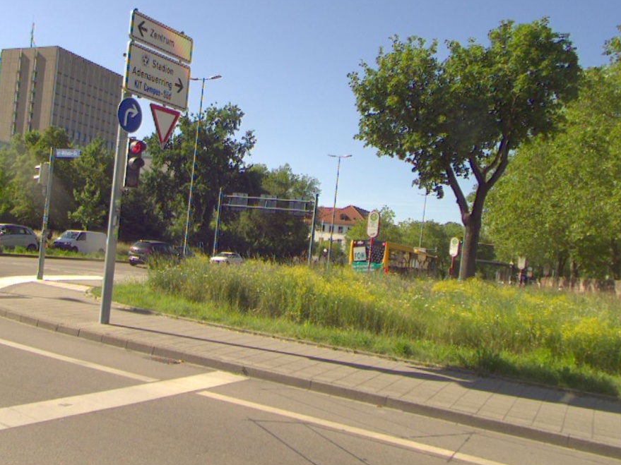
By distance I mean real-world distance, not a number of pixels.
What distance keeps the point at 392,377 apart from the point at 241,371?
226 centimetres

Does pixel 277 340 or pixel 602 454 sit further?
pixel 277 340

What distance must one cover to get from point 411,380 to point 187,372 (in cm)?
328

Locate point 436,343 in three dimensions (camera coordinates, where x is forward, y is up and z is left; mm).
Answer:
(13321, -1974, -2243)

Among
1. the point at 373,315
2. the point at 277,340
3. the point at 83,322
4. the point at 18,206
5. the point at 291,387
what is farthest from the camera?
the point at 18,206

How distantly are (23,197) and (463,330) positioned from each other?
60.6m

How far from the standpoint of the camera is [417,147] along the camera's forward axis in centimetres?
2585

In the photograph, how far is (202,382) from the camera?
8561mm

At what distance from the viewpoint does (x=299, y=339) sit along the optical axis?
1258cm

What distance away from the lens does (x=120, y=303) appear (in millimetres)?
14550

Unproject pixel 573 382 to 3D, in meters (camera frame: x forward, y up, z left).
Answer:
(11.18, -2.17, -3.82)

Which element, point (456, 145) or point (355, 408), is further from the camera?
point (456, 145)

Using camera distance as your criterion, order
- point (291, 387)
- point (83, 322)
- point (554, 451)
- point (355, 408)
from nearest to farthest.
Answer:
point (554, 451) < point (355, 408) < point (291, 387) < point (83, 322)

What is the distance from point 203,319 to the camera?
13.4 m

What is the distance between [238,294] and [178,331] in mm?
3218

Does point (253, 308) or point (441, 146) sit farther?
point (441, 146)

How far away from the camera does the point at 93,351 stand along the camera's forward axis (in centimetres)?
966

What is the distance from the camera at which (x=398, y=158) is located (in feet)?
93.8

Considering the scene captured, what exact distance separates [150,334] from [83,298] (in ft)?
15.1

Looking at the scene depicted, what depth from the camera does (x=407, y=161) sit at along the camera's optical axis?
27130 mm

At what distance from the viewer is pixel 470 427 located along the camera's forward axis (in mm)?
8458

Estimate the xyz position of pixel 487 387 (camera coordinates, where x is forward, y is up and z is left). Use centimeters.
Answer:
(1051, -215, -246)

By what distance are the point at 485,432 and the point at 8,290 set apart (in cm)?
1160
